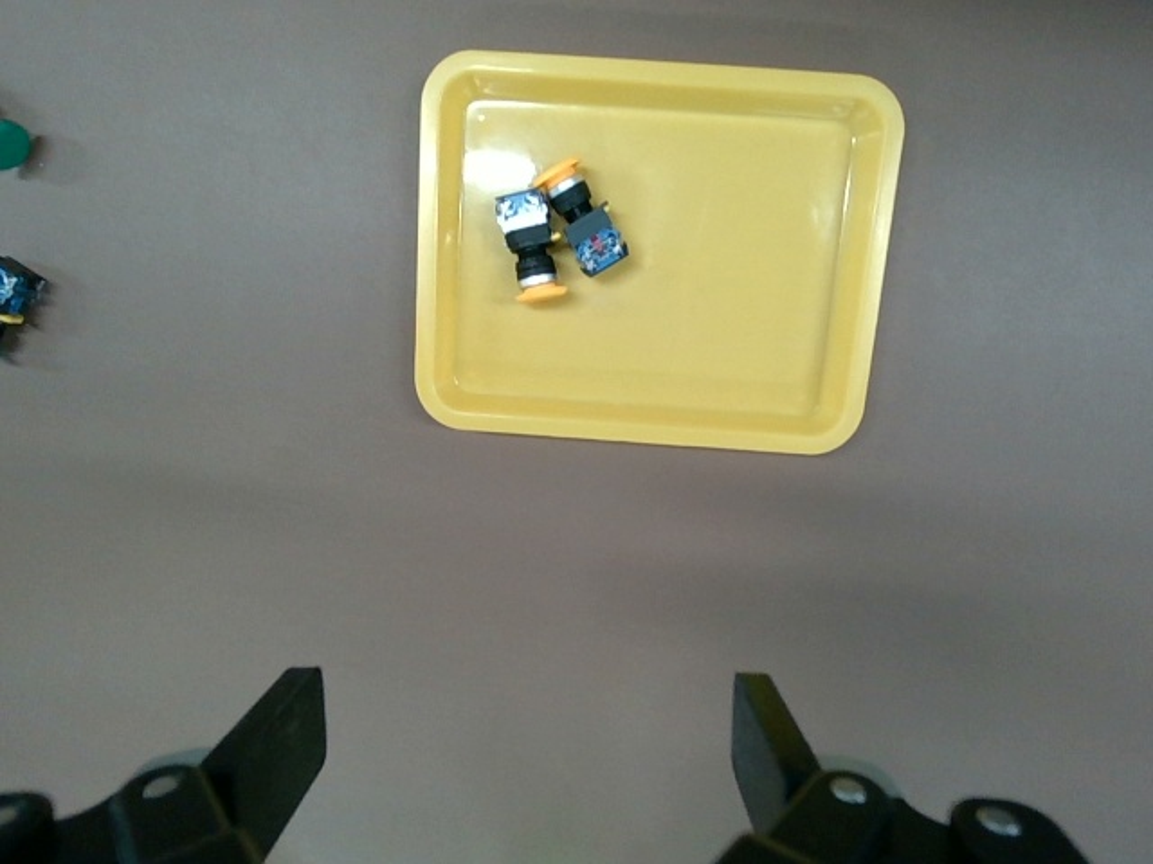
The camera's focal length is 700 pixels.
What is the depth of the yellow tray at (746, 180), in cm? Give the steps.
Physical size ≈ 33.3 cm
Opposite edges: (420, 237), (882, 267)
Size in pixels = √((882 - 420)² + (267 - 237)²) = 463 px
Depth = focal length × physical size / size in pixels = 700 × 33.3 / 463 = 50.3 cm
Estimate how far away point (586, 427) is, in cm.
52.9
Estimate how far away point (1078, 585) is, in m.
0.563
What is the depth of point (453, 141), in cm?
50.4
